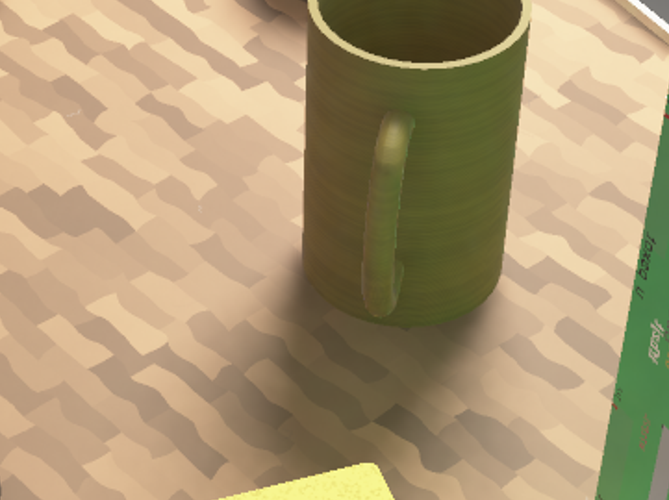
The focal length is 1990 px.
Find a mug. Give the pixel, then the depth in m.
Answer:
(410, 128), 0.627 m

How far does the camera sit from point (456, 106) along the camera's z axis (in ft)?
2.079

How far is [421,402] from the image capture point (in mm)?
669

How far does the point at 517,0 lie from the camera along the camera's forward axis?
0.656 m

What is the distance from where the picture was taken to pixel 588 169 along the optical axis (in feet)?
2.506

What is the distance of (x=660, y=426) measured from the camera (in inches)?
17.13

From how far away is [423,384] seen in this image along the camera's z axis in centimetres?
67.6
